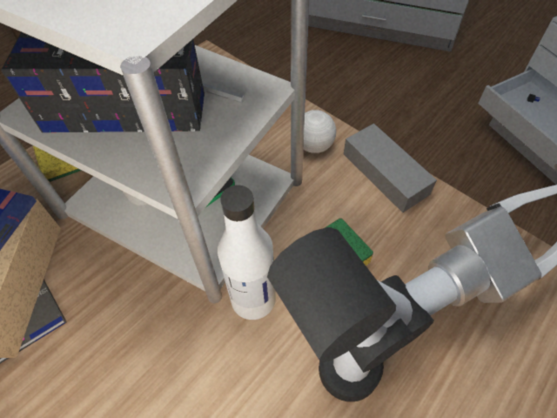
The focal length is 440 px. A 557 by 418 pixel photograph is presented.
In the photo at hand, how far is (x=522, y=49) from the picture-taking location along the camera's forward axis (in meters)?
2.273

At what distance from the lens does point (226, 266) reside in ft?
1.548

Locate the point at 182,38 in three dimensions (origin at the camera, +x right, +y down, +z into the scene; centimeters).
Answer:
(-6.9, -12.2, 32.3)

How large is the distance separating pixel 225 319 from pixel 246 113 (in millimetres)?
265

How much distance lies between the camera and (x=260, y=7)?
2.500 meters

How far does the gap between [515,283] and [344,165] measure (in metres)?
0.327

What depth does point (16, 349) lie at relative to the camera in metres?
0.553

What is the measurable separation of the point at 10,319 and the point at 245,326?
0.903 ft

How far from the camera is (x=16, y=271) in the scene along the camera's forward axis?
1.814ft

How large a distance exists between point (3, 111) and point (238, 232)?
0.323 metres

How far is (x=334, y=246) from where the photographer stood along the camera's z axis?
0.271m

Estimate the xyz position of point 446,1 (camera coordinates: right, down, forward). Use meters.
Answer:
(0.745, -0.919, 1.915)

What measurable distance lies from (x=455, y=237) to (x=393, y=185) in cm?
15.8

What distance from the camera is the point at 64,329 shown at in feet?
1.914

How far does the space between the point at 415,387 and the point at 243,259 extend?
0.271 meters

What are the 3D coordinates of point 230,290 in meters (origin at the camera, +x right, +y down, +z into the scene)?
(-0.057, 0.097, 0.530)

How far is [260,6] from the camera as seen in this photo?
2505mm

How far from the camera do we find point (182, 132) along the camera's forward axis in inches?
19.94

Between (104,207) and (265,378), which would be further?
(104,207)
